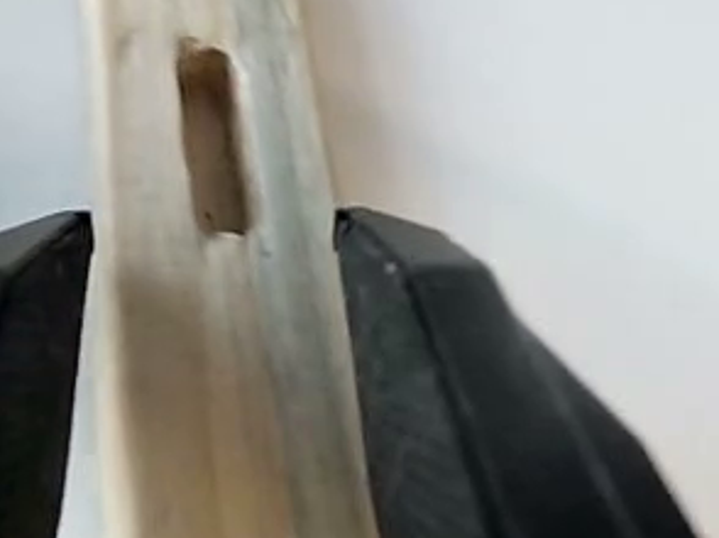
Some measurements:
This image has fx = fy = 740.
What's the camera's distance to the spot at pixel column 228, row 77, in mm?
120
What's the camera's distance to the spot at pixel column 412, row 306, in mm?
74
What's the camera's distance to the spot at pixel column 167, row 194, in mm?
107
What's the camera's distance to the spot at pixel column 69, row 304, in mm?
84
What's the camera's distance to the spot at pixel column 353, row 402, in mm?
104
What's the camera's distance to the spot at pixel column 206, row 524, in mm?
94
